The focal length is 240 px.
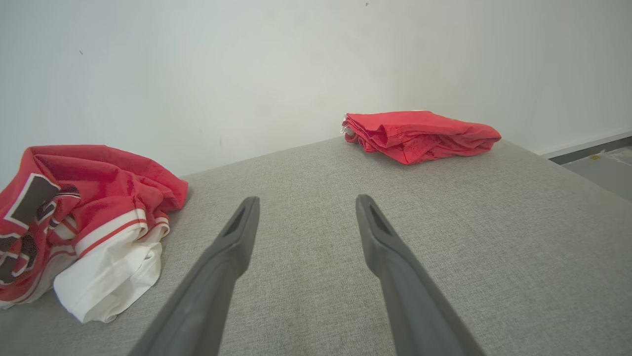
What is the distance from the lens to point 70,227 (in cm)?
20.6

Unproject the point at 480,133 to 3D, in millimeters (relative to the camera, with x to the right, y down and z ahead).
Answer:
(184, -72, 269)

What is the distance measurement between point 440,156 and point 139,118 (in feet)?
1.97

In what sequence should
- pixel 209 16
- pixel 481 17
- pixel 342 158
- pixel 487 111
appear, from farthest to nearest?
pixel 487 111 > pixel 481 17 > pixel 209 16 > pixel 342 158

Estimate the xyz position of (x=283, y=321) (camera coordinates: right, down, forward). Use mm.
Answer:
(-25, 89, 170)

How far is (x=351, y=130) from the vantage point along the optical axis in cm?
37.5

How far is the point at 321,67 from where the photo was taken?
0.52m

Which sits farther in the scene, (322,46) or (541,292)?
(322,46)

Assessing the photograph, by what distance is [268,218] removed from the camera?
0.859 feet

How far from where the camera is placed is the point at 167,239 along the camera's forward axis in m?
0.26

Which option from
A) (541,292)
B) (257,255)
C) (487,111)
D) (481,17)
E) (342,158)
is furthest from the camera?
(487,111)

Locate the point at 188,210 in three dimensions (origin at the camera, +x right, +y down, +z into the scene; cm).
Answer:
(-16.6, 1.9, 30.5)

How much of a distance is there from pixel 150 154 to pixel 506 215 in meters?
0.67

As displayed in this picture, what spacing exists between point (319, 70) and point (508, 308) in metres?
0.53

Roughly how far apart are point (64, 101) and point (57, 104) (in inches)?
0.71

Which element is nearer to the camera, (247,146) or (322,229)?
(322,229)

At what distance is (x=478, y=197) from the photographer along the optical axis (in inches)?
9.35

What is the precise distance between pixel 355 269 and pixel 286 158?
0.841 ft

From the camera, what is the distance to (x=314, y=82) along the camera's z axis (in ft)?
1.76

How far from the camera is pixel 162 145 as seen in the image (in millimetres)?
549

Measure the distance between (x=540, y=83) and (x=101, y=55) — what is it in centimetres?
103.2

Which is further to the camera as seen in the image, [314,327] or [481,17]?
[481,17]

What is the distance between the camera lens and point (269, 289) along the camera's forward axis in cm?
19.1
